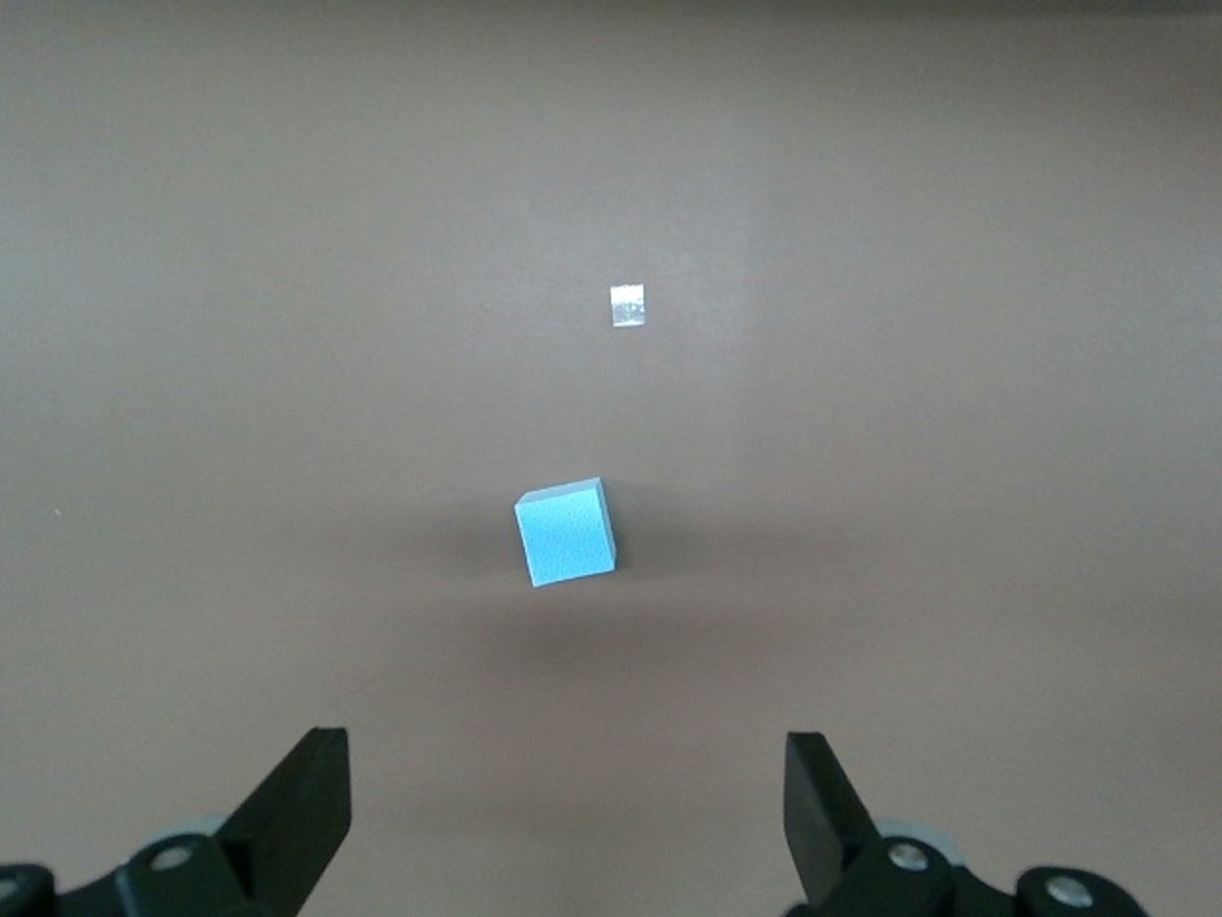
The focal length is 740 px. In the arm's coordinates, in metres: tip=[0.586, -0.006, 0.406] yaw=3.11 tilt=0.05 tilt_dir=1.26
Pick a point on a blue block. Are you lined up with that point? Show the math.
Blue block: pixel (562, 520)
Where the gripper would land: (611, 472)
Error right in the image ≈ -0.034 m
Error up in the image ≈ -0.025 m
Image right, in the arm's axes = (cos(yaw), sin(yaw)) = (cos(3.11), sin(3.11)) = (-1.000, 0.032)
Image up, in the arm's axes = (-sin(yaw), cos(yaw)) = (-0.032, -1.000)
Move = error right × image right + error up × image up = -0.034 × (-1.000, 0.032) + (-0.025) × (-0.032, -1.000) = (0.035, 0.024) m
Target = tip + move = (0.586, -0.006) + (0.035, 0.024) = (0.621, 0.018) m
Distance to move = √(0.035² + 0.024²) = 0.042 m
Lined up (within 0.02 m)? 0.042 ≥ 0.02, so no
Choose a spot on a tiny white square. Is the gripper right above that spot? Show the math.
Tiny white square: pixel (625, 297)
Where the gripper would land: (611, 472)
Error right in the image ≈ 0.014 m
Error up in the image ≈ 0.134 m
Image right, in the arm's axes = (cos(yaw), sin(yaw)) = (cos(3.11), sin(3.11)) = (-1.000, 0.032)
Image up, in the arm's axes = (-sin(yaw), cos(yaw)) = (-0.032, -1.000)
Move = error right × image right + error up × image up = 0.014 × (-1.000, 0.032) + 0.134 × (-0.032, -1.000) = (-0.018, -0.134) m
Target = tip + move = (0.586, -0.006) + (-0.018, -0.134) = (0.568, -0.140) m
Distance to move = √((-0.018)² + (-0.134)²) = 0.135 m
Lined up (within 0.02 m)? 0.135 ≥ 0.02, so no
